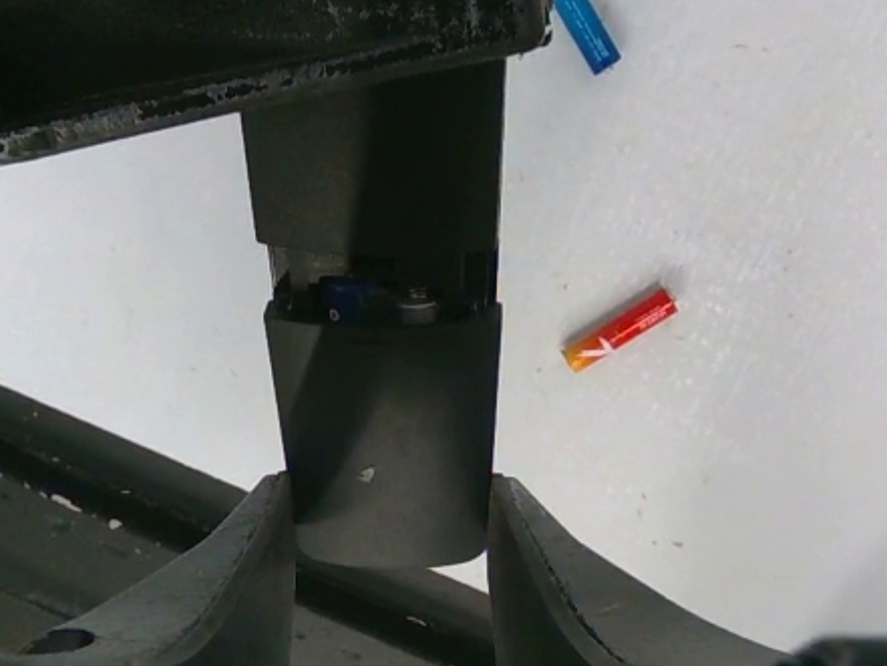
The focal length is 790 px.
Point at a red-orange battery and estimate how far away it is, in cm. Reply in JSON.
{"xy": [658, 306], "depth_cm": 27.8}
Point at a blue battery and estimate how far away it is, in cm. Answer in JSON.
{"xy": [574, 5], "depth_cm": 25.2}
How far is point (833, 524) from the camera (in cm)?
30.0
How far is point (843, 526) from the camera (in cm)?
30.0
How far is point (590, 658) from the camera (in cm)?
6.7
